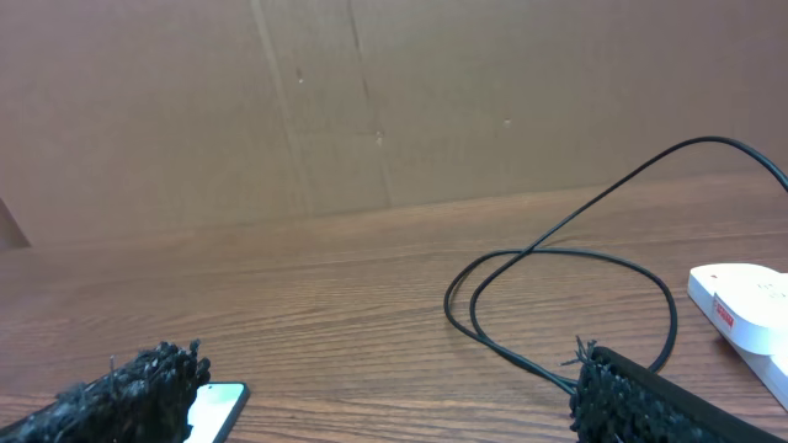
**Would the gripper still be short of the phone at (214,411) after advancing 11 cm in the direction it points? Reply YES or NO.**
YES

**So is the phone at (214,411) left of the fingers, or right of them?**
Left, that's it.

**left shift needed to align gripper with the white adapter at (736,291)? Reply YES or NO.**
NO

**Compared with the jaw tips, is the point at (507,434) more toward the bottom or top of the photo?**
The point at (507,434) is closer to the bottom edge than the jaw tips.

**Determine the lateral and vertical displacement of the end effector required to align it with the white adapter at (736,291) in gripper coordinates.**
Go 23.4 cm to the right and 8.4 cm down.

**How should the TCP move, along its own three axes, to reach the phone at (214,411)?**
The fingertips will meet the phone at (214,411) after a gripper-frame move of 14.6 cm to the left, 20.8 cm down and 15.9 cm forward.

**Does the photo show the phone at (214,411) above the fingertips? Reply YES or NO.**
NO.

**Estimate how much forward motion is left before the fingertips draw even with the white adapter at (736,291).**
15.4 cm in the pointing direction.

